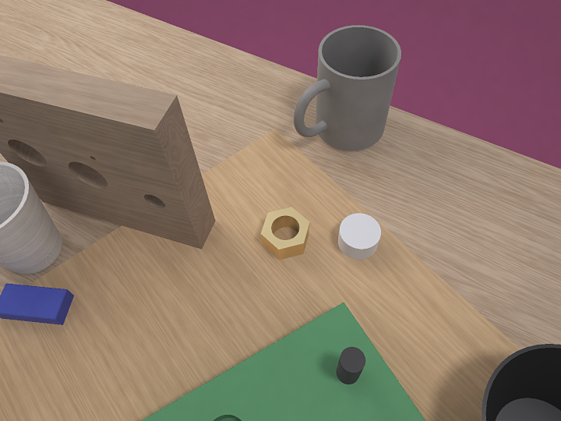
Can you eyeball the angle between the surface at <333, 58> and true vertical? around 0 degrees
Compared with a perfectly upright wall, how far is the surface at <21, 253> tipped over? around 7 degrees
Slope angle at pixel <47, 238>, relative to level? around 83 degrees
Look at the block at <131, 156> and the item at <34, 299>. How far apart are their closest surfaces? around 3 inches
